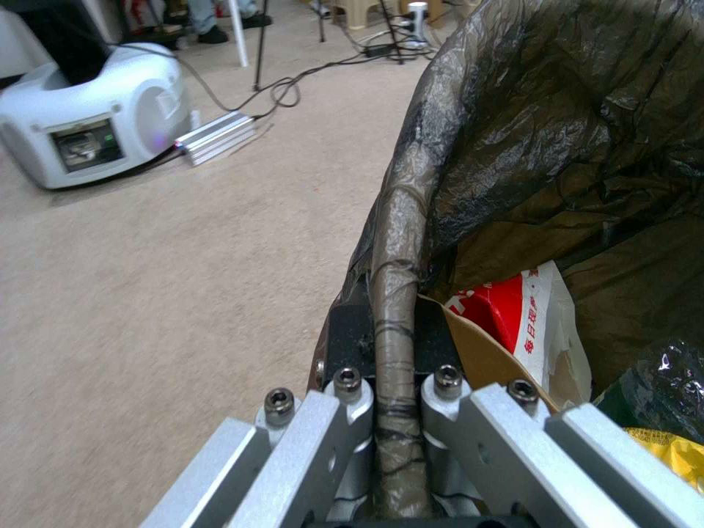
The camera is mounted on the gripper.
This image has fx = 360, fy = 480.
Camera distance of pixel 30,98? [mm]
830 mm
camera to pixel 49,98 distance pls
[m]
0.833 m
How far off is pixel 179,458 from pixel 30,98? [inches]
32.0 in
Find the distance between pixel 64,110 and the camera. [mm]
841 mm
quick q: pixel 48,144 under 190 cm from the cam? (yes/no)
yes
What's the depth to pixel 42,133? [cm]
83.4 cm
